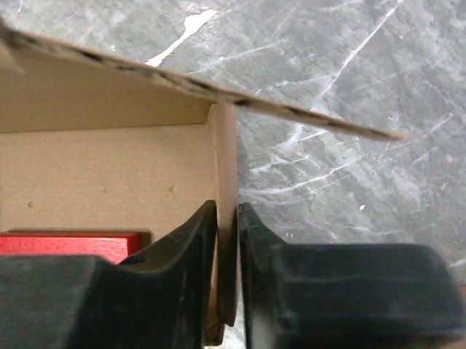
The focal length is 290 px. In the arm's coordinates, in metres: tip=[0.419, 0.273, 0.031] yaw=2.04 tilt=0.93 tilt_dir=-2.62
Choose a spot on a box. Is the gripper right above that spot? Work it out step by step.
Box: pixel (115, 142)
Where the gripper would land: (232, 204)
Gap right in the image ≈ -0.073 m
Gap up in the image ≈ 0.036 m
Image right, in the arm's axes = (cos(yaw), sin(yaw)) = (cos(2.04), sin(2.04)) = (-0.452, 0.892)
Image up, in the arm's axes = (-sin(yaw), cos(yaw)) = (-0.892, -0.452)
Move = gap right × image right + gap up × image up = -0.073 × (-0.452, 0.892) + 0.036 × (-0.892, -0.452) = (0.001, -0.081) m
Target = tip + move = (0.419, 0.273) + (0.001, -0.081) = (0.420, 0.192) m
Length of the move = √(0.001² + (-0.081)²) = 0.081 m
Lined up (within 0.02 m)? 0.081 ≥ 0.02, so no
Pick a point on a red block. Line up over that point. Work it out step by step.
Red block: pixel (113, 246)
Where the gripper would land: (232, 204)
Gap right in the image ≈ -0.065 m
Gap up in the image ≈ -0.024 m
Image right, in the arm's axes = (cos(yaw), sin(yaw)) = (cos(2.04), sin(2.04)) = (-0.452, 0.892)
Image up, in the arm's axes = (-sin(yaw), cos(yaw)) = (-0.892, -0.452)
Move = gap right × image right + gap up × image up = -0.065 × (-0.452, 0.892) + (-0.024) × (-0.892, -0.452) = (0.051, -0.047) m
Target = tip + move = (0.419, 0.273) + (0.051, -0.047) = (0.470, 0.226) m
Length of the move = √(0.051² + (-0.047)²) = 0.069 m
Lined up already (within 0.02 m)? 0.069 ≥ 0.02, so no
